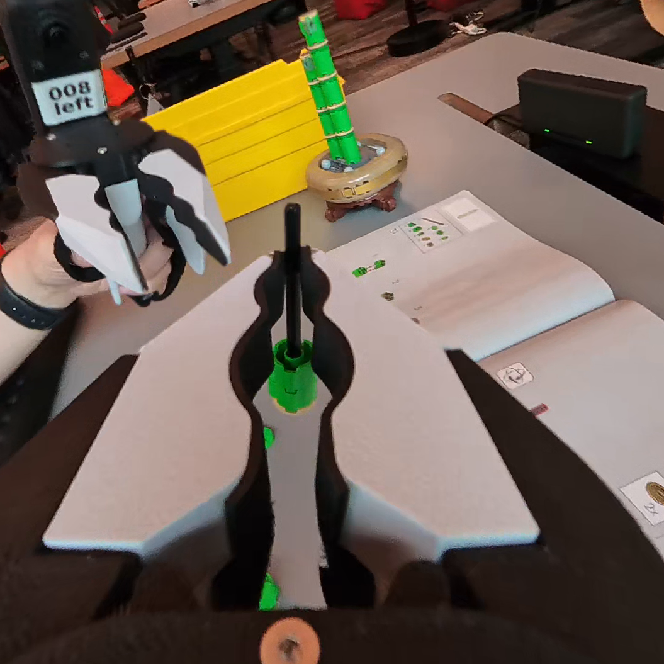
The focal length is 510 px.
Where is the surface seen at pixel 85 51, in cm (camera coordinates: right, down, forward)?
(-14.0, -15.9, 26.5)

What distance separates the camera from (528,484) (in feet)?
0.246

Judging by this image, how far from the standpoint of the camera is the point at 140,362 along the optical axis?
3.61 inches

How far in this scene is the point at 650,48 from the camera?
2157 millimetres

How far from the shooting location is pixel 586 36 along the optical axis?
244.4cm

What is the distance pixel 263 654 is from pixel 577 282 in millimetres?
342

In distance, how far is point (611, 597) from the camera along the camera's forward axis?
0.063 metres

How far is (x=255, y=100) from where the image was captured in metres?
0.688

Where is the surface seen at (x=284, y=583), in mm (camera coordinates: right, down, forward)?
(-27, 128, 270)

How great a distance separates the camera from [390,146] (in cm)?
48.0

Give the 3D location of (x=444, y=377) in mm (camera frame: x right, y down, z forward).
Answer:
(19, 7, 92)

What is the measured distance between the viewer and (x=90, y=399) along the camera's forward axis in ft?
0.275

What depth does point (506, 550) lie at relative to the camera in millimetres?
67
